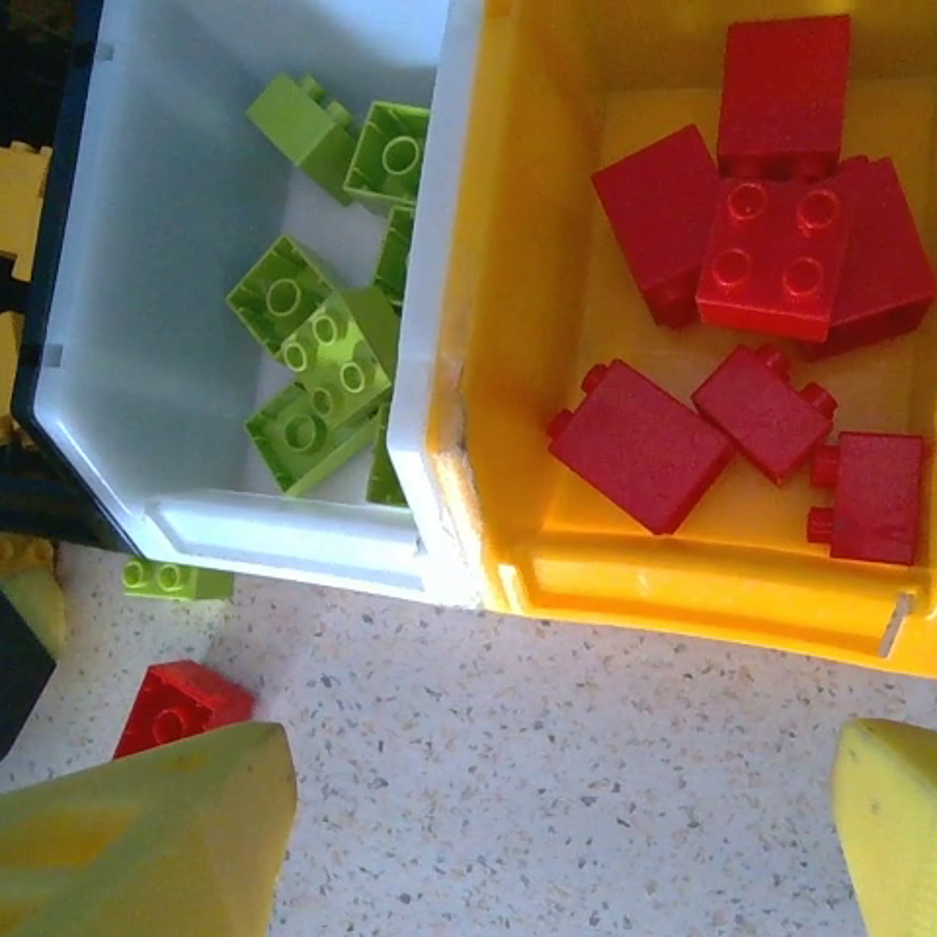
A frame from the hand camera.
the white container at (153, 375) approach depth from the jaw tips (inches):
6
TCP centering move for the lime green lego at (293, 112) (inches):
left: 3, up: 3
sideways move to the white container at (153, 375) (inches):
left: 5
lateral correction for the red lego at (631, 440):
right
